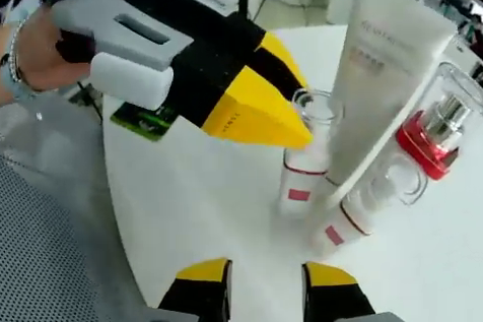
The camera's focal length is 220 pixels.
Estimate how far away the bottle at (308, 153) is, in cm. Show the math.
Real size ≈ 2.5 cm
Opposite edges: (285, 150), (330, 157)
Apparent size = √((330 − 285)² + (157 − 150)²) = 46 px
Distance = focal length × real size / apparent size = 220 × 2.5 / 46 = 12.0 cm
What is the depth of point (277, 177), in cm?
22.0
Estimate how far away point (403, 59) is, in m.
0.087
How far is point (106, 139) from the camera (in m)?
0.228
